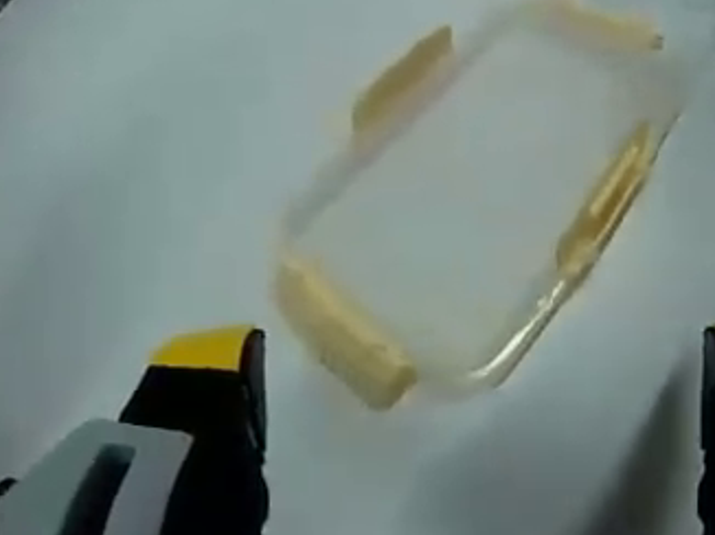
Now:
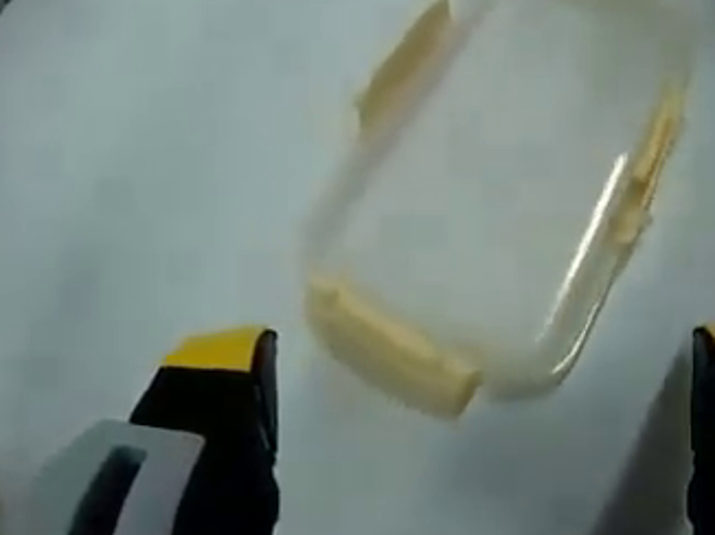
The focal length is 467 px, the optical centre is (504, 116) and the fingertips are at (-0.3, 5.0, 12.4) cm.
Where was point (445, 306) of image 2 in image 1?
[399, 302]
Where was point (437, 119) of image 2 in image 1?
[424, 136]
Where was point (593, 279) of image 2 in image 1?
[540, 299]
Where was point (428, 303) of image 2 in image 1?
[385, 297]
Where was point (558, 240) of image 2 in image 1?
[514, 259]
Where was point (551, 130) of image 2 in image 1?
[528, 162]
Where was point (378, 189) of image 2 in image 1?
[358, 192]
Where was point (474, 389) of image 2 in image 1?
[411, 382]
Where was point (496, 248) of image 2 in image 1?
[456, 257]
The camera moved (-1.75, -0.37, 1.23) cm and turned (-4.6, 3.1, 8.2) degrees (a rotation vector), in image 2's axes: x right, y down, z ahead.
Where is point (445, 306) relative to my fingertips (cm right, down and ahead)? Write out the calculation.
Same point in image 1: (399, 302)
Lens distortion: noticeable, but triangulation still works here
Corrected for the turn = (399, 302) rotated by (4.6, -3.1, -8.2) degrees = (400, 276)
Parallax in x = 400 − 445 = -45 px
Pixels from centre = 400 − 504 = -104 px
Depth = (focal length × move right − pixels from centre × move ahead) / parallax = (467 × (-1.75) − (-104) × 1.23) / (-45) = (-817.25 − (-127.92)) / (-45) = -689.33 / (-45) = 15.3 cm
Right of the camera ≈ -2.1 cm
Down from the camera ≈ 6.7 cm
Offset = (right, down, depth) − fingertips = (-2.1, 6.7, 15.3) − (-0.3, 5.0, 12.4) = (-1.8, 1.7, 2.9) cm
If I closed now, would that point be between the fingertips? no
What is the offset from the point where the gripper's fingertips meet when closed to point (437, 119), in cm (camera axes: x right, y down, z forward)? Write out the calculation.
Same point in image 1: (424, 136)
Lens distortion: small
Corrected for the turn = (424, 136) rotated by (4.6, -3.1, -8.2) degrees = (399, 112)
Parallax in x = 399 − 437 = -38 px
Pixels from centre = 399 − 504 = -105 px
Depth = (focal length × move right − pixels from centre × move ahead) / parallax = (467 × (-1.75) − (-105) × 1.23) / (-38) = (-817.25 − (-129.15)) / (-38) = -688.1 / (-38) = 18.1 cm
Right of the camera = (x − centre x) × depth / focal length = (437 − 504) × 18.1 / 467 = -2.6 cm
Down from the camera = (y − centre y) × depth / focal length = (119 − 116) × 18.1 / 467 = 0.1 cm
Offset = (right, down, depth) − fingertips = (-2.6, 0.1, 18.1) − (-0.3, 5.0, 12.4) = (-2.3, -4.9, 5.7) cm
If I closed now, would that point be between the fingertips? no
